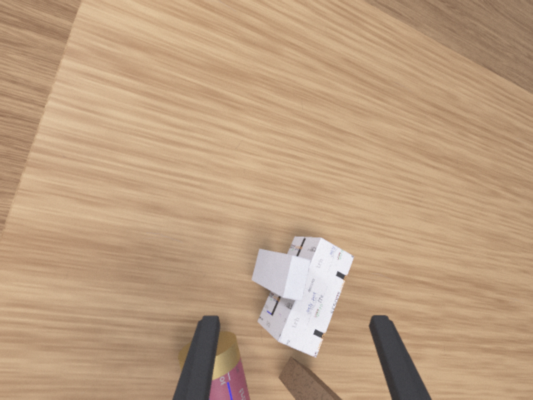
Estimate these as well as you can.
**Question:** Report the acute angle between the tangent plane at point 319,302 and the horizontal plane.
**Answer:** 0°

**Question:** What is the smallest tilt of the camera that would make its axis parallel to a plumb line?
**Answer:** 21°

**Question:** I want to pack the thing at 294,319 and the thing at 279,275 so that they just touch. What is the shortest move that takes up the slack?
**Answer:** 0.8 cm

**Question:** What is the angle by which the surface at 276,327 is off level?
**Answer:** 90°

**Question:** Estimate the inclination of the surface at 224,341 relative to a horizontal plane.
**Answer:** 90°

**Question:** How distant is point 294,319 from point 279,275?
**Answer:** 4.0 cm

